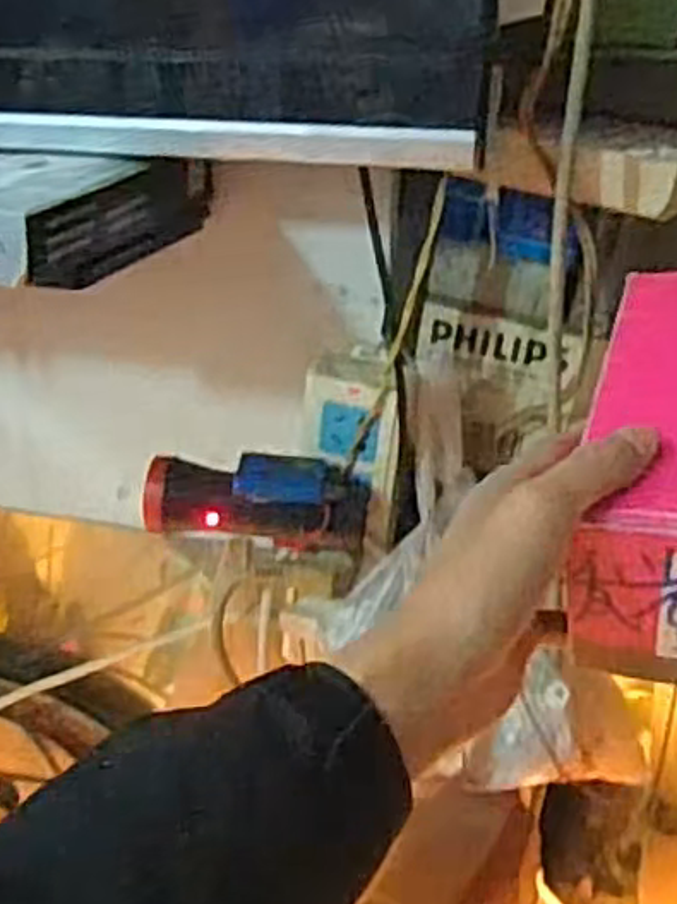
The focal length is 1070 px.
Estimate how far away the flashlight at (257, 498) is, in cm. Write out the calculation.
Edge pixels: (143, 487), (370, 503)
Physical span ≈ 13.2 cm
Span in the image = √((370 - 143)² + (503 - 487)²) = 228 px
Depth = focal length · physical span / span in the image = 1070 · 13.2 / 228 = 61.9 cm
